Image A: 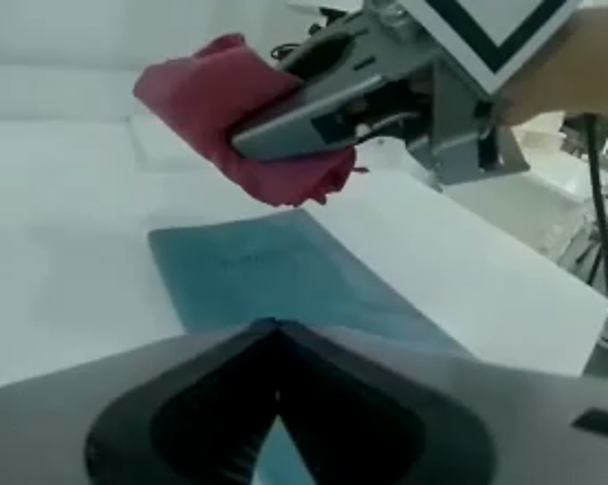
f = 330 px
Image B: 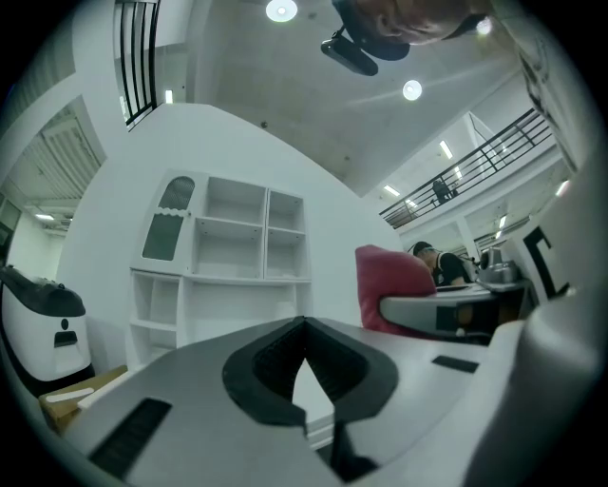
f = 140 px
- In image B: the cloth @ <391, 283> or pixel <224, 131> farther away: pixel <224, 131>
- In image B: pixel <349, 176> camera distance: 504.5 centimeters
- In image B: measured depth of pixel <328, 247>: 130.2 centimeters
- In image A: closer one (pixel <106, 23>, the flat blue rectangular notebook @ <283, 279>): the flat blue rectangular notebook @ <283, 279>
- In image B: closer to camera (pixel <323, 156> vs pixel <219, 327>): pixel <219, 327>
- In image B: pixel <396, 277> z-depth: 11.6 centimeters
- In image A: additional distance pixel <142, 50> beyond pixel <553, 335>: 16.7 centimeters
